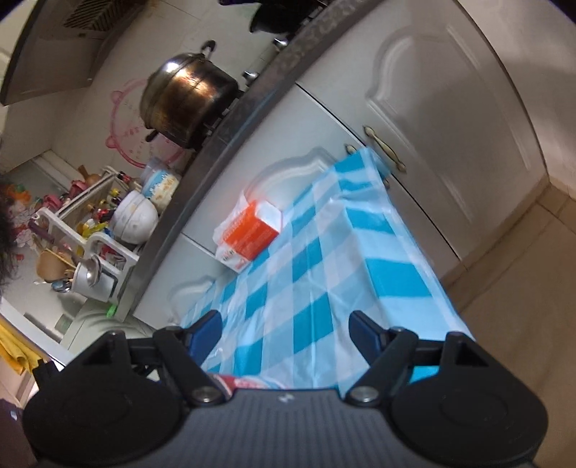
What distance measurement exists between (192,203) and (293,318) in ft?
1.183

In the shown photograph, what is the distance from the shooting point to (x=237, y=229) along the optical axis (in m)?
0.495

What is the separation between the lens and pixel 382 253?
10.72 inches

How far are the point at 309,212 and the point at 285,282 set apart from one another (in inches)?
5.48

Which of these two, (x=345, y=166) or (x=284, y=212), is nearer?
(x=345, y=166)

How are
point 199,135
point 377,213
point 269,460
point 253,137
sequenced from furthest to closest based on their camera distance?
point 199,135 → point 253,137 → point 377,213 → point 269,460

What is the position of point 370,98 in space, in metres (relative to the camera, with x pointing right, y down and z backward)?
(0.165, -0.295, -0.437)

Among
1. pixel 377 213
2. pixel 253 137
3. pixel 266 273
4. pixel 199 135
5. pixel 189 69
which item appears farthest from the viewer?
pixel 199 135

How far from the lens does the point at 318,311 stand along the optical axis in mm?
281

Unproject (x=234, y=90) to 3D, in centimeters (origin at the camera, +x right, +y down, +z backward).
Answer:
(-13.8, -44.3, -63.3)

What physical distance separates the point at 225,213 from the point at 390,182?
0.366 meters

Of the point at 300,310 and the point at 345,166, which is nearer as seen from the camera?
the point at 300,310

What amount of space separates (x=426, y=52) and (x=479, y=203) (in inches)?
15.78

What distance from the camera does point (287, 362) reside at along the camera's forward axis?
0.882ft

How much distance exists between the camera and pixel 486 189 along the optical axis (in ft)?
1.754

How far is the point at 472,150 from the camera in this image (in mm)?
481

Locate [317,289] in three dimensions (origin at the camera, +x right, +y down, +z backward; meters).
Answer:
(0.037, 0.044, -0.306)

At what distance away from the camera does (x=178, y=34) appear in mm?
724

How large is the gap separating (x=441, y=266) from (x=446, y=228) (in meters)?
0.130

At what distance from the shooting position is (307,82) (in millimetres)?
424

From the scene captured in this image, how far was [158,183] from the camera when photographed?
27.24 inches

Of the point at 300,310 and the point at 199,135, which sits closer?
the point at 300,310

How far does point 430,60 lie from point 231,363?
0.660 m
